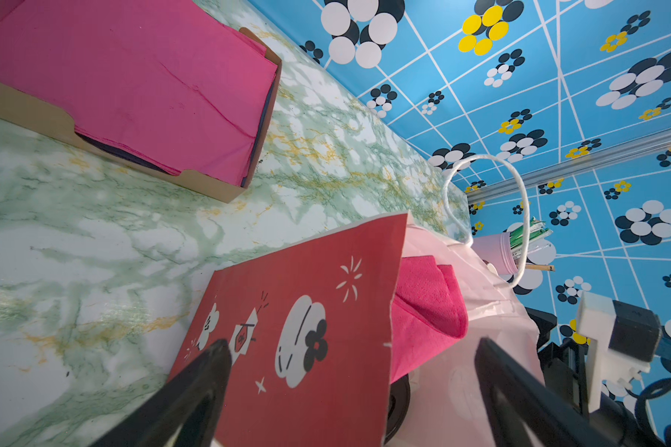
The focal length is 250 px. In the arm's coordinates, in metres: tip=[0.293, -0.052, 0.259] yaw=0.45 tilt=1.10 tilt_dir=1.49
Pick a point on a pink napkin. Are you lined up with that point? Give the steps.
Pink napkin: pixel (160, 81)
Where the gripper would land if it went straight down: (249, 342)
Error right in the image ≈ -0.080 m
Error up in the image ≈ 0.227 m
Image right, in the arm's axes = (cos(yaw), sin(yaw)) = (cos(0.45), sin(0.45)) = (0.900, 0.435)
Image up, in the arm's axes = (-sin(yaw), cos(yaw)) = (-0.435, 0.900)
Move = error right × image right + error up × image up = -0.080 × (0.900, 0.435) + 0.227 × (-0.435, 0.900) = (-0.171, 0.170) m
Target = tip + move = (0.293, -0.052) + (-0.171, 0.170) = (0.122, 0.118) m
Length of the move = √((-0.171)² + 0.170²) = 0.241 m
Lined up (within 0.02 m)? 0.241 ≥ 0.02, so no
